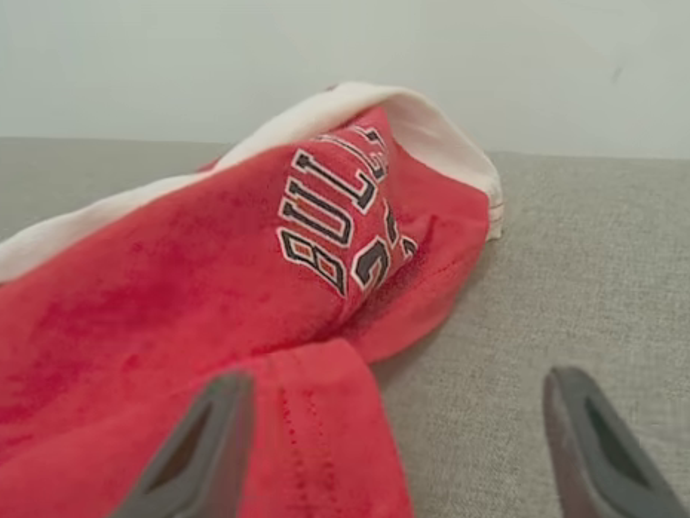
<question>Could you estimate how far the spot at x=119, y=300 is from the camera? I need it in cm. A rough figure will do. Leave out the unit.</question>
<answer>20</answer>
<question>What is the depth value of the spot at x=647, y=302? I need it in cm. A rough figure will do. Leave out the unit.</question>
<answer>24</answer>
<question>Which is the closer of the two, the spot at x=166, y=232 or the spot at x=542, y=31?</question>
<answer>spot at x=166, y=232</answer>
<question>What distance is the spot at x=640, y=79 from the camera at? I need it in cm. A rough figure will do. Leave out the unit.</question>
<answer>50</answer>
<question>Compare the depth of the spot at x=527, y=30 and the spot at x=303, y=269; which is closer to the camera?</question>
<answer>spot at x=303, y=269</answer>
<question>distance from the spot at x=640, y=79 to the spot at x=527, y=30? I need it in cm. A rough figure will do. Leave out the unit.</question>
<answer>9</answer>
